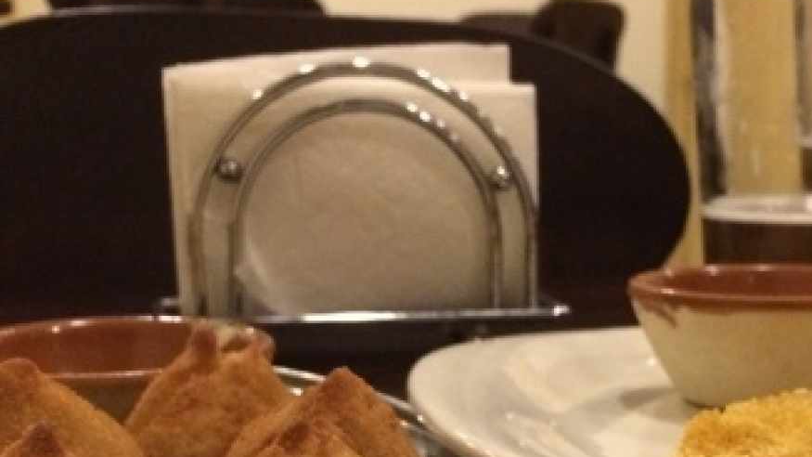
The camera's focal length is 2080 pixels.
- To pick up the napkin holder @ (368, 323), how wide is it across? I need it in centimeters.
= 12.4
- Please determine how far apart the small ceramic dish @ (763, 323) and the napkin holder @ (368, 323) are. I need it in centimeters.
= 17.7
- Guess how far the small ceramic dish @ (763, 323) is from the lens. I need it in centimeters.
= 60.8
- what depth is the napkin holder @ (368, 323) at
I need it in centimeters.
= 72.9
